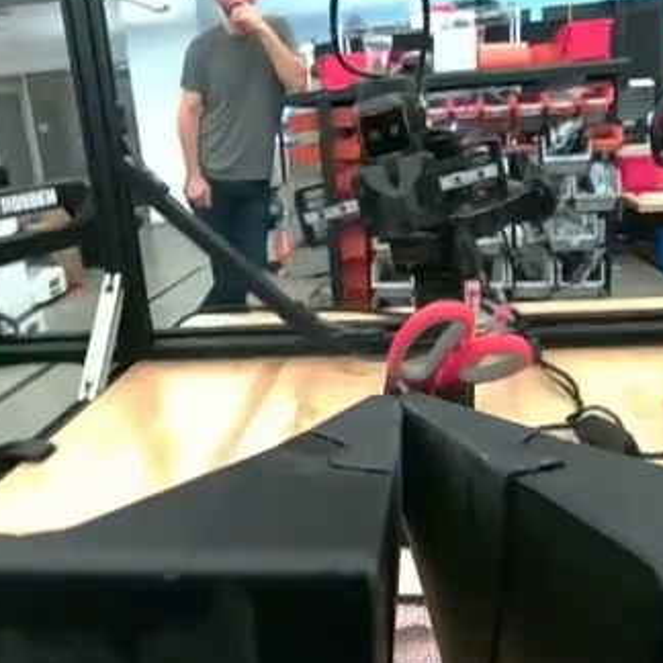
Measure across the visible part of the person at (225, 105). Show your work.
Actual size ≈ 35.9 cm
Edges: (183, 97), (280, 117)
Apparent size = √((280 - 183)² + (117 - 97)²) = 99 px
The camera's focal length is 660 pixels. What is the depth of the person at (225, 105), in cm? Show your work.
Depth = focal length · actual size / apparent size = 660 · 35.9 / 99 = 239.3 cm
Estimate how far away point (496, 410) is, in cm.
58.2
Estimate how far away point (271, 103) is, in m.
2.47
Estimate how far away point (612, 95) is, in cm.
203.4
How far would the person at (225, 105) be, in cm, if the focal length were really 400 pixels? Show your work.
Depth = focal length · actual size / apparent size = 400 · 35.9 / 99 = 145.1 cm
